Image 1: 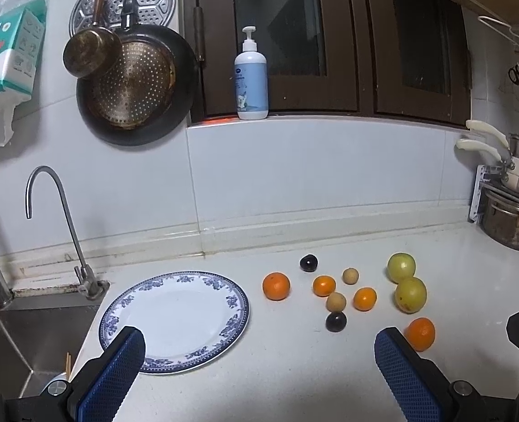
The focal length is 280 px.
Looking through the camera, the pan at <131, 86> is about 15.5 inches away.
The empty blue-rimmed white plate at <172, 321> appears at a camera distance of 13.9 inches.
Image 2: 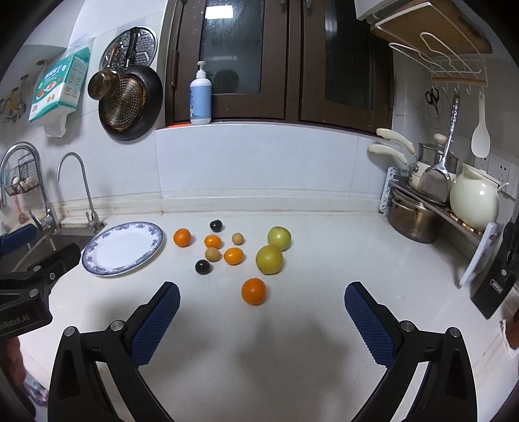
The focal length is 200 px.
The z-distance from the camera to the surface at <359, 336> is 9.0 inches.
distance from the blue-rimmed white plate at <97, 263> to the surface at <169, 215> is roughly 10.2 inches
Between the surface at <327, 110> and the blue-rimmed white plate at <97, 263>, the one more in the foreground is the blue-rimmed white plate at <97, 263>.
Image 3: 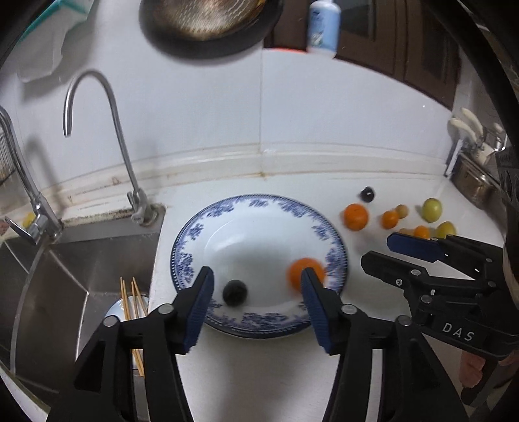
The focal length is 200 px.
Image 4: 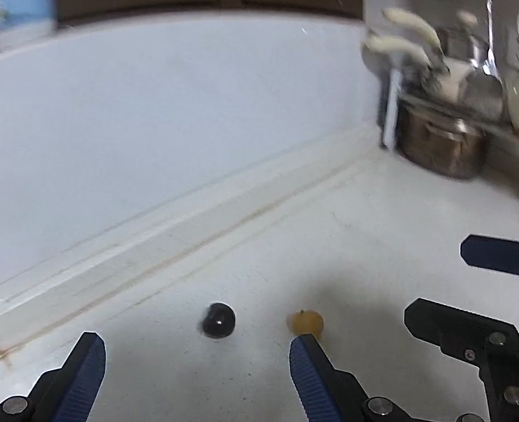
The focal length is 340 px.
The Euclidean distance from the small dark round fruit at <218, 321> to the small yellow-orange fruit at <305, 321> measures 2.8 inches.
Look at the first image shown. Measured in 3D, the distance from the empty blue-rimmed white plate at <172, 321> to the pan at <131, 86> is 14.7 inches.
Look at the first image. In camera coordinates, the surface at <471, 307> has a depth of 12.6 inches.
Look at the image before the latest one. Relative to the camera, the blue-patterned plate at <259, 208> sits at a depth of 11.9 inches.
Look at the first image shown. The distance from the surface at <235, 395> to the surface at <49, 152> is 21.3 inches.
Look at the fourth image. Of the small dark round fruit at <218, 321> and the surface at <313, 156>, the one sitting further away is the surface at <313, 156>.
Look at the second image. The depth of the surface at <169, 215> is 21.1 inches.
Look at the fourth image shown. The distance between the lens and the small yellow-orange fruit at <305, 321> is 10.6 inches.
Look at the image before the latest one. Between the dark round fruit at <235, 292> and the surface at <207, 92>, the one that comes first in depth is the dark round fruit at <235, 292>.
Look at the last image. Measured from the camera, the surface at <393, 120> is 24.5 inches away.
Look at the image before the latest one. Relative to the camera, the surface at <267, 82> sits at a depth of 11.1 inches.
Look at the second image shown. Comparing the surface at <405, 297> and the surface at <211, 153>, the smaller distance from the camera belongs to the surface at <405, 297>.
